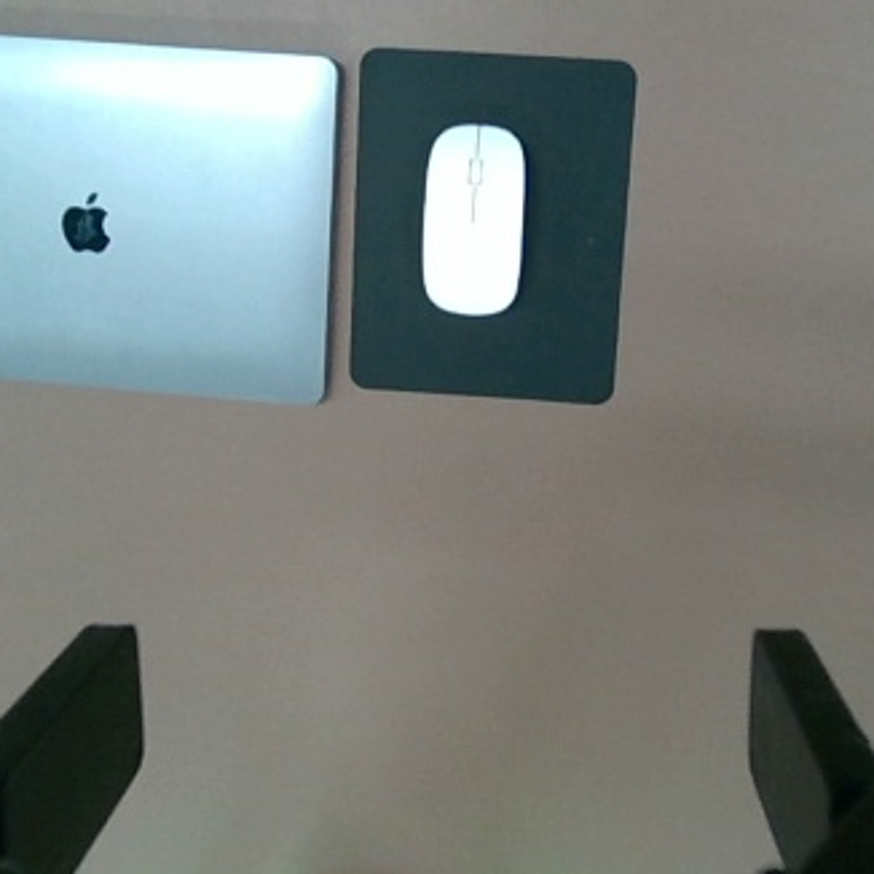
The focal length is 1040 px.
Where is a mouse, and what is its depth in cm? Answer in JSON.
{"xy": [473, 218], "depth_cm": 62.2}
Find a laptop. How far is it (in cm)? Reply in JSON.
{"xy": [87, 213], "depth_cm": 63.1}
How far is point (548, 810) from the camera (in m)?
0.689
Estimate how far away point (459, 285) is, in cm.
62.9
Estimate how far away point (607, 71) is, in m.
0.612
